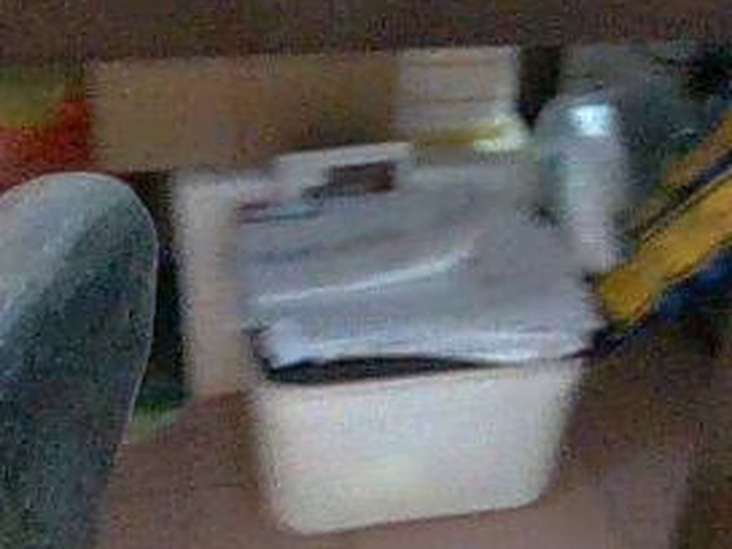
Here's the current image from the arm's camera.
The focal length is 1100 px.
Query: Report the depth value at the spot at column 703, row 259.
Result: 1066 millimeters.
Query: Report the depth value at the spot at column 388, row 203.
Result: 1089 millimeters.
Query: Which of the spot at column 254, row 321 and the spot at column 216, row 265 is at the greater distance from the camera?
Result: The spot at column 216, row 265.
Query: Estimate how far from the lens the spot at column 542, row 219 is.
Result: 1132 millimeters.
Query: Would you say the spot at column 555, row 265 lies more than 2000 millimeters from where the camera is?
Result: Nope.
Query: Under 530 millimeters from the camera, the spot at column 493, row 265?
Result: Nope.
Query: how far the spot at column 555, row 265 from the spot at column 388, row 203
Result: 177 millimeters.
